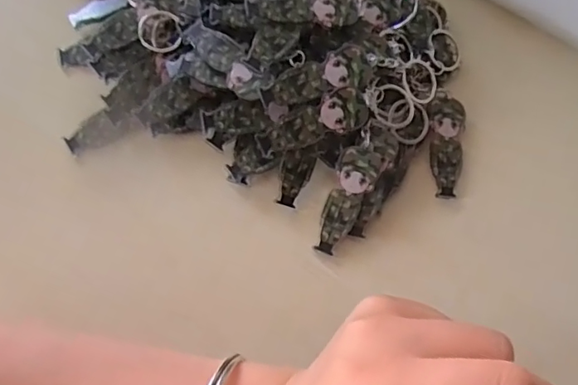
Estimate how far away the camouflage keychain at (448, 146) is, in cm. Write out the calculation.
Edge pixels: (446, 94), (446, 199)
Real size ~ 5.9 cm
Size in the image = 199 - 94 = 105 px
Focal length ~ 530 px
Depth = focal length * real size / size in the image = 530 * 5.9 / 105 = 29.8 cm
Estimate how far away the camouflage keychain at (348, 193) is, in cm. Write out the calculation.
Edge pixels: (366, 142), (329, 255)
Real size ~ 6.3 cm
Size in the image = sqrt((366 - 329)**2 + (255 - 142)**2) = 119 px
Depth = focal length * real size / size in the image = 530 * 6.3 / 119 = 28.1 cm
